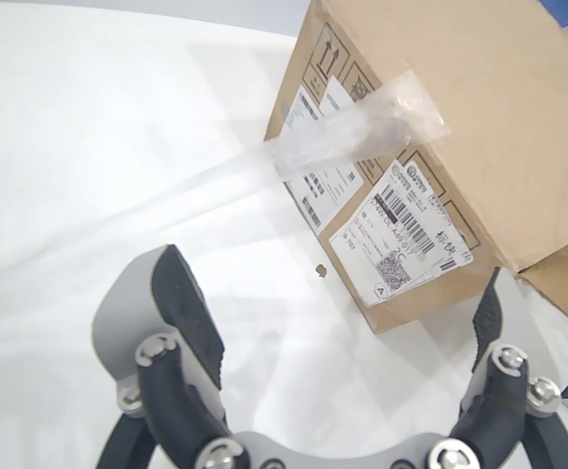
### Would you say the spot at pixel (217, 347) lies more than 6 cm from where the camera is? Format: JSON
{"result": true}

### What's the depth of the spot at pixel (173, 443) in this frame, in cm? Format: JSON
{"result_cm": 6.8}

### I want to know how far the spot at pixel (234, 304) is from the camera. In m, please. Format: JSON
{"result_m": 0.266}

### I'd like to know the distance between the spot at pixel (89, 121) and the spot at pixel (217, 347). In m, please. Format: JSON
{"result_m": 0.280}

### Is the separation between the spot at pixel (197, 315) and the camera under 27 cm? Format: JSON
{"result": true}

